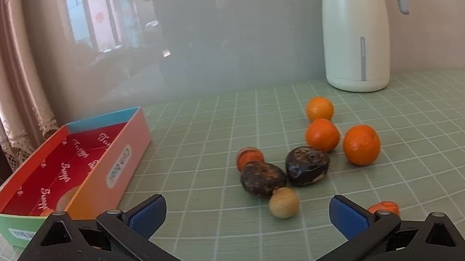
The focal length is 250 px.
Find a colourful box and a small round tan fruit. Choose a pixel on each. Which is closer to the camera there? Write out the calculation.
Colourful box: at (80, 172), depth ~ 32.3 cm
Small round tan fruit: at (284, 200), depth ~ 20.1 cm
Depths: 20.1 < 32.3
Closer to the camera: small round tan fruit
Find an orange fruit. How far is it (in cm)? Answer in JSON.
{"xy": [361, 140], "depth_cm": 23.5}
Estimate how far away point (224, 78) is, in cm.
54.6
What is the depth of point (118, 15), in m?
0.48
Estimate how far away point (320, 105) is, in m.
0.33
